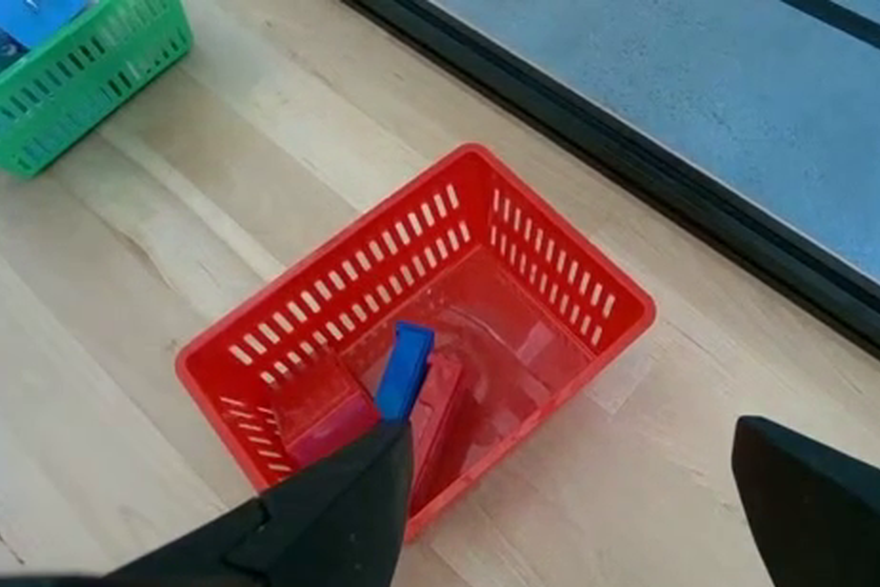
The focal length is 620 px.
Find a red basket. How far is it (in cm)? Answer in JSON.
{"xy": [463, 260], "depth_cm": 30.5}
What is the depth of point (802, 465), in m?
0.085
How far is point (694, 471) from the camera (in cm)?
26.5
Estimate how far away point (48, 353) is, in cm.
29.9
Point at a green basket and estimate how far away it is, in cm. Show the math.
Position in the image: (50, 98)
Edge pixels: (35, 49), (88, 128)
Size in pixels = sqrt((88 - 35)^2 + (128 - 49)^2) = 95 px
Real size: about 4.8 cm
Distance from the camera = focal length * real size / size in pixels = 620 * 4.8 / 95 = 31.3 cm
